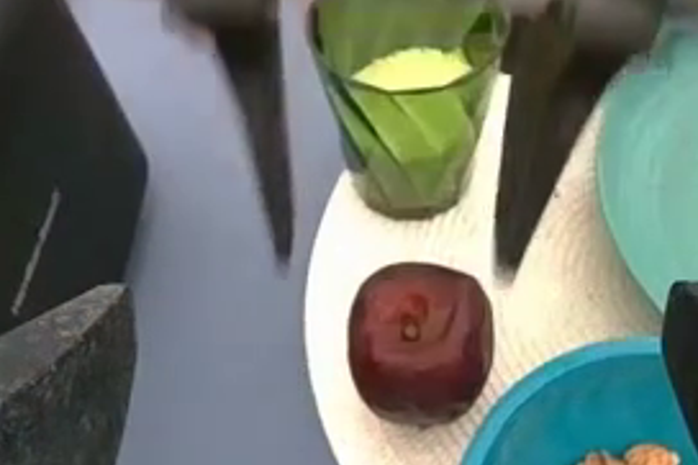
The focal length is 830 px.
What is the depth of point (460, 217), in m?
0.441
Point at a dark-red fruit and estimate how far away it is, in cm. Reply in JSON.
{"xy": [419, 342], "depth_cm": 32.2}
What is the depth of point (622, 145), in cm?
43.0
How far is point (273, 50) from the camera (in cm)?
22.4
